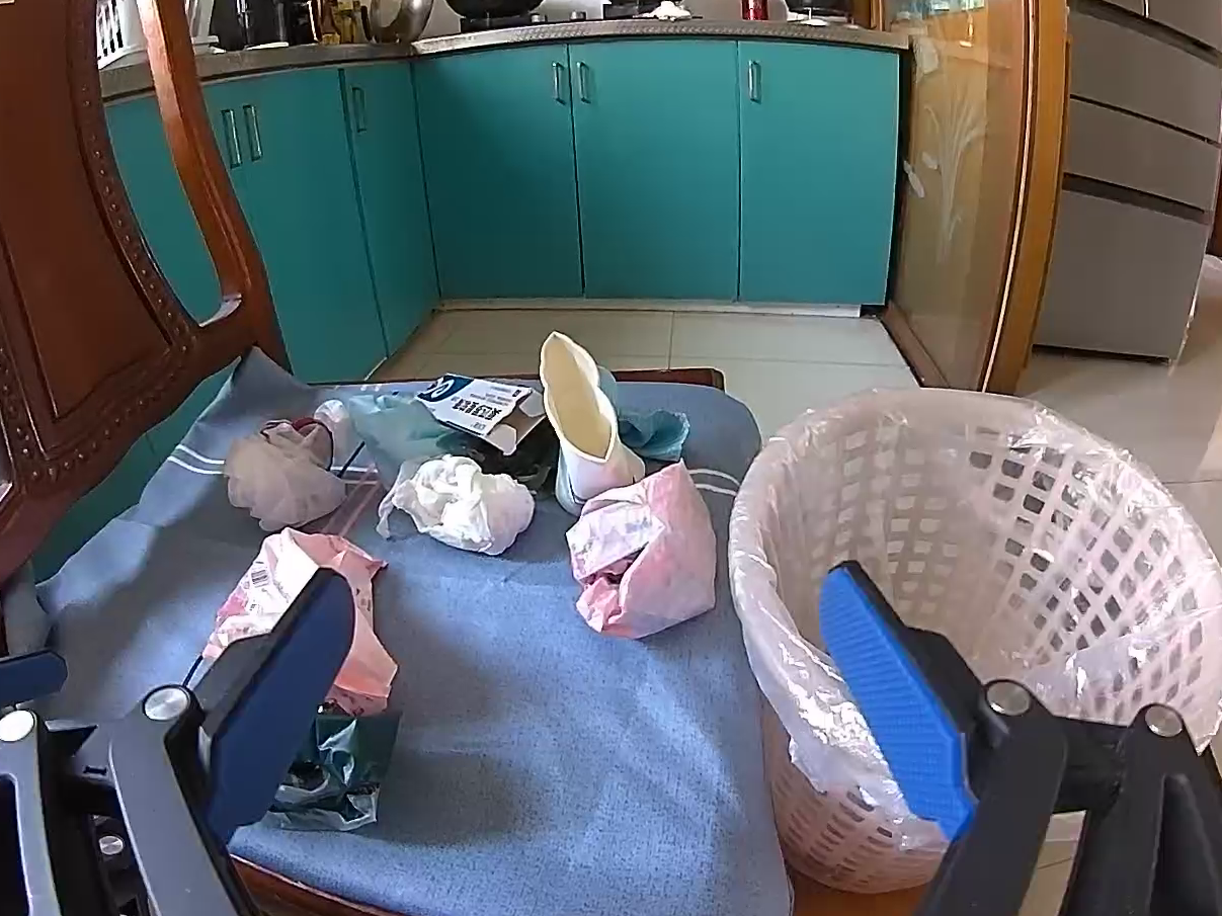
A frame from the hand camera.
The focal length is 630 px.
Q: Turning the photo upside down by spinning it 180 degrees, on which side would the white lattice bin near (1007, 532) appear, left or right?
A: Left
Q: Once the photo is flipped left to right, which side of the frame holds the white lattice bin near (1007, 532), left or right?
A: Left
